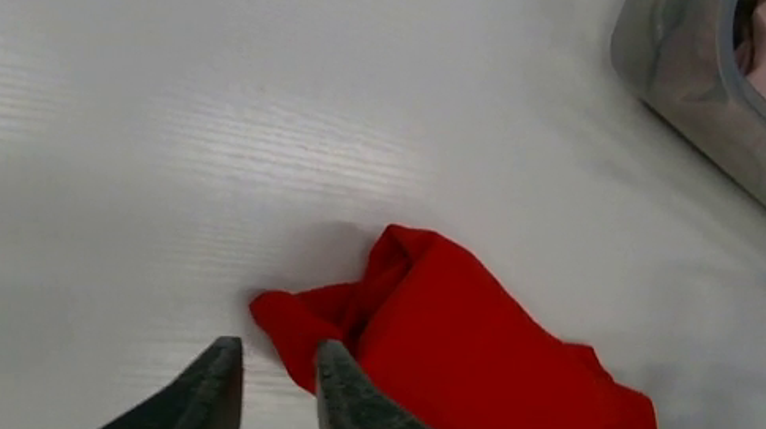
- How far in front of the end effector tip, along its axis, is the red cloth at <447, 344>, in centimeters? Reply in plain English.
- The remaining forward travel before the fingers are even with the red cloth at <447, 344> is 8.4 centimeters.
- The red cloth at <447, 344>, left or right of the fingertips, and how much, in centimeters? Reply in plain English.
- Compared with the fingertips, the red cloth at <447, 344> sits off to the side by 7.7 centimeters to the right.
